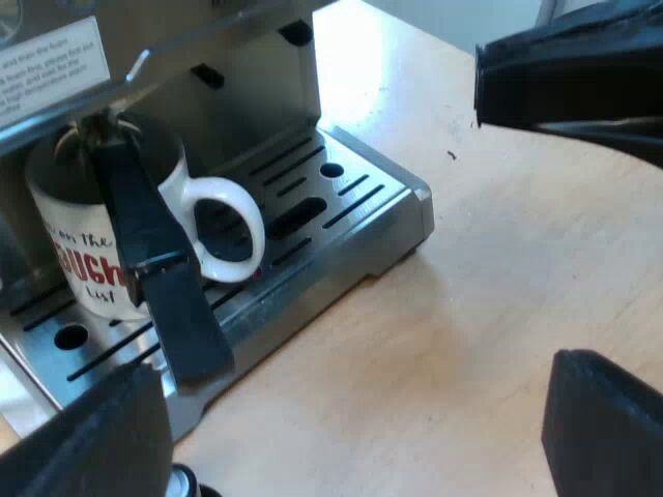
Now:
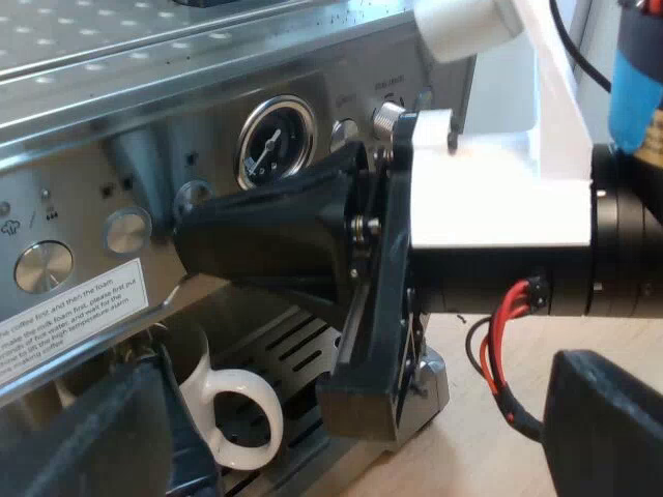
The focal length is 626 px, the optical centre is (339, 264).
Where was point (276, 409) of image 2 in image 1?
[257, 219]
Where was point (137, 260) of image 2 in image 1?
[93, 19]
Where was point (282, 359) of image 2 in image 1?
[266, 185]
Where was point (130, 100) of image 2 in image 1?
out of view
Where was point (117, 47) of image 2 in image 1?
out of view
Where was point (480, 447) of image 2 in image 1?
[462, 274]
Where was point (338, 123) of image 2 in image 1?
out of view
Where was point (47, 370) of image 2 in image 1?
[3, 139]
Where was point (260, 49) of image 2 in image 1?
out of view
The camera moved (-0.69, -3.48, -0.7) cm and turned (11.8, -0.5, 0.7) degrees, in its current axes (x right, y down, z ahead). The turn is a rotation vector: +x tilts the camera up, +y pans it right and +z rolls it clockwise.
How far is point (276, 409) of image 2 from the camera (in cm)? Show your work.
Match in image 1: (257, 219)
Lens distortion: small
Corrected for the turn = (257, 219) rotated by (-11.8, 0.5, -0.7) degrees = (262, 349)
Disparity in y = 349 - 409 = -60 px
Pixels from centre = 349 - 264 = 85 px
Depth = (focal length * move down - pixels from centre * move ahead) / disparity = (626 * (-3.48) - 85 * (-0.7)) / (-60) = (-2178.48 - (-59.5)) / (-60) = -2118.98 / (-60) = 35.3 cm
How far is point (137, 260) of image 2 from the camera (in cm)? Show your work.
Match in image 1: (93, 19)
Lens distortion: small
Corrected for the turn = (93, 19) rotated by (-11.8, 0.5, -0.7) degrees = (111, 162)
Disparity in y = 162 - 260 = -98 px
Pixels from centre = 162 - 264 = -102 px
Depth = (focal length * move down - pixels from centre * move ahead) / disparity = (626 * (-3.48) - (-102) * (-0.7)) / (-98) = (-2178.48 - 71.4) / (-98) = -2249.88 / (-98) = 23.0 cm
